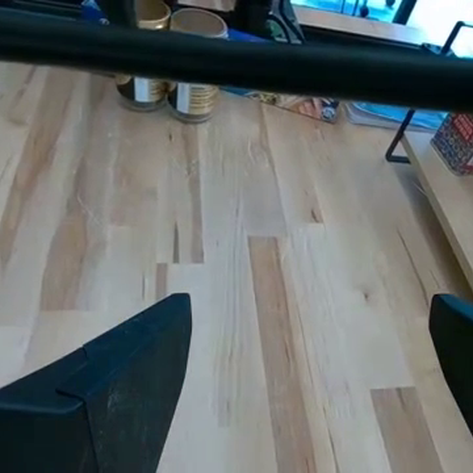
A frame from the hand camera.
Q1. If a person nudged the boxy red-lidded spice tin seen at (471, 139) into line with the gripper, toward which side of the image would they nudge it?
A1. left

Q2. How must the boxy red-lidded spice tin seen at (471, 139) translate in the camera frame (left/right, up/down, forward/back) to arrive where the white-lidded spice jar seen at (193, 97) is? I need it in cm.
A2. left by 31.0 centimetres, up by 5.1 centimetres and forward by 1.5 centimetres

